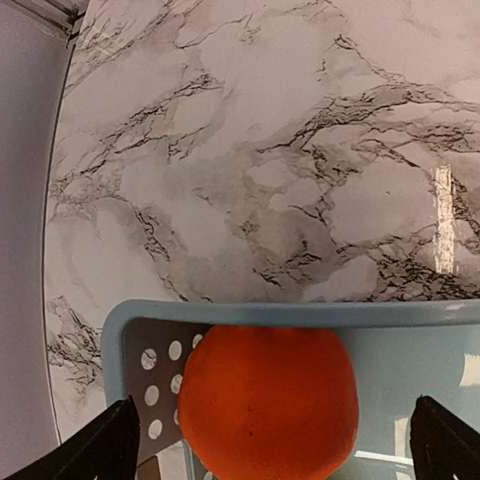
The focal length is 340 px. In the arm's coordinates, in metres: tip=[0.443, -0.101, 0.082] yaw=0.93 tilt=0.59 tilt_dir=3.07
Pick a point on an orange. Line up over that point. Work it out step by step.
Orange: pixel (269, 410)
Going straight down, the gripper lands at: (273, 421)
Gap right in the image ≈ -0.002 m
Gap up in the image ≈ 0.003 m
Image right, in the arm's axes = (cos(yaw), sin(yaw)) = (cos(0.93), sin(0.93)) = (0.598, 0.802)
Image up, in the arm's axes = (-sin(yaw), cos(yaw)) = (-0.802, 0.598)
Move = gap right · image right + gap up · image up = -0.002 · (0.598, 0.802) + 0.003 · (-0.802, 0.598) = (-0.004, 0.000) m
Goal = tip + move = (0.443, -0.101) + (-0.004, 0.000) = (0.439, -0.101) m
Length of the move = √((-0.004)² + 0.000²) = 0.004 m
Lined up before the move (within 0.02 m)? 0.004 < 0.02, so yes
